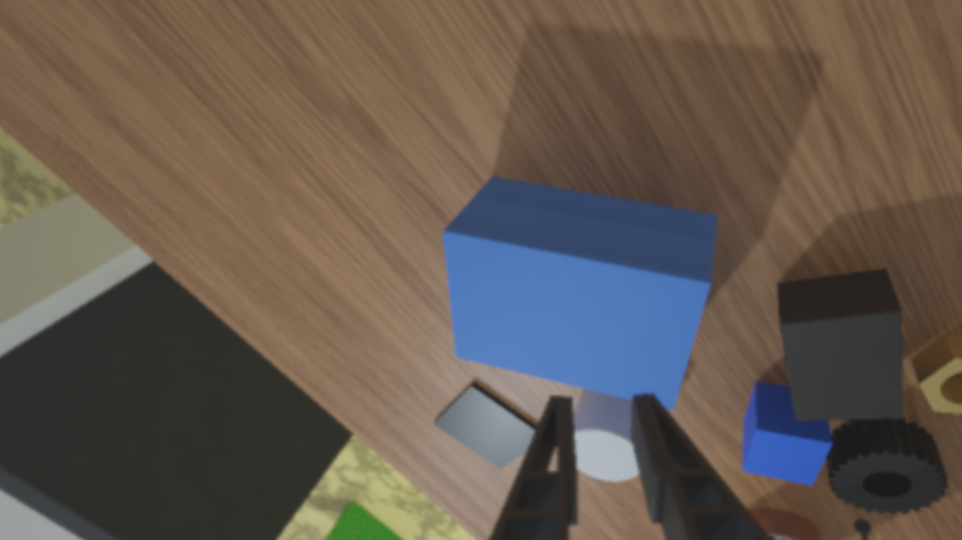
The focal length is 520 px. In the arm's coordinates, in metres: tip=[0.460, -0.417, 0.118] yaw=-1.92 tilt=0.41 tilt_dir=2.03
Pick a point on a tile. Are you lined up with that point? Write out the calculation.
Tile: at (487, 426)
Spot straight below the gripper: (638, 285)
Gap right in the image ≈ -0.079 m
Gap up in the image ≈ -0.136 m
Image right, in the arm's axes = (cos(yaw), sin(yaw)) = (cos(-1.92), sin(-1.92)) = (-0.342, -0.940)
Image up, in the arm's axes = (-sin(yaw), cos(yaw)) = (0.940, -0.342)
Move = gap right × image right + gap up × image up = -0.079 × (-0.342, -0.940) + (-0.136) × (0.940, -0.342) = (-0.101, 0.121) m
Target = tip + move = (0.460, -0.417) + (-0.101, 0.121) = (0.359, -0.296) m
Distance to move = √((-0.101)² + 0.121²) = 0.158 m
Lined up (within 0.02 m)? 0.158 ≥ 0.02, so no
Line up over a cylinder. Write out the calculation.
Cylinder: at (604, 437)
Spot straight below the gripper: (638, 285)
Gap right in the image ≈ -0.010 m
Gap up in the image ≈ -0.090 m
Image right, in the arm's axes = (cos(yaw), sin(yaw)) = (cos(-1.92), sin(-1.92)) = (-0.342, -0.940)
Image up, in the arm's axes = (-sin(yaw), cos(yaw)) = (0.940, -0.342)
Move = gap right × image right + gap up × image up = -0.010 × (-0.342, -0.940) + (-0.090) × (0.940, -0.342) = (-0.081, 0.040) m
Target = tip + move = (0.460, -0.417) + (-0.081, 0.040) = (0.379, -0.377) m
Distance to move = √((-0.081)² + 0.040²) = 0.090 m
Lined up before the move (within 0.02 m)? 0.090 ≥ 0.02, so no
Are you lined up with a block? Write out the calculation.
Block: at (578, 286)
Spot straight below the gripper: (638, 285)
Gap right in the image ≈ -0.019 m
Gap up in the image ≈ -0.004 m
Image right, in the arm's axes = (cos(yaw), sin(yaw)) = (cos(-1.92), sin(-1.92)) = (-0.342, -0.940)
Image up, in the arm's axes = (-sin(yaw), cos(yaw)) = (0.940, -0.342)
Move = gap right × image right + gap up × image up = -0.019 × (-0.342, -0.940) + (-0.004) × (0.940, -0.342) = (0.003, 0.019) m
Target = tip + move = (0.460, -0.417) + (0.003, 0.019) = (0.463, -0.398) m
Distance to move = √(0.003² + 0.019²) = 0.019 m
Lined up (within 0.02 m)? 0.019 < 0.02, so yes
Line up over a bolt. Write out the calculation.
Bolt: at (863, 530)
Spot straight below the gripper: (638, 285)
Gap right in the image ≈ 0.115 m
Gap up in the image ≈ -0.149 m
Image right, in the arm's axes = (cos(yaw), sin(yaw)) = (cos(-1.92), sin(-1.92)) = (-0.342, -0.940)
Image up, in the arm's axes = (-sin(yaw), cos(yaw)) = (0.940, -0.342)
Move = gap right × image right + gap up × image up = 0.115 × (-0.342, -0.940) + (-0.149) × (0.940, -0.342) = (-0.179, -0.057) m
Target = tip + move = (0.460, -0.417) + (-0.179, -0.057) = (0.281, -0.474) m
Distance to move = √((-0.179)² + (-0.057)²) = 0.188 m
Lined up before the move (within 0.02 m)? 0.188 ≥ 0.02, so no
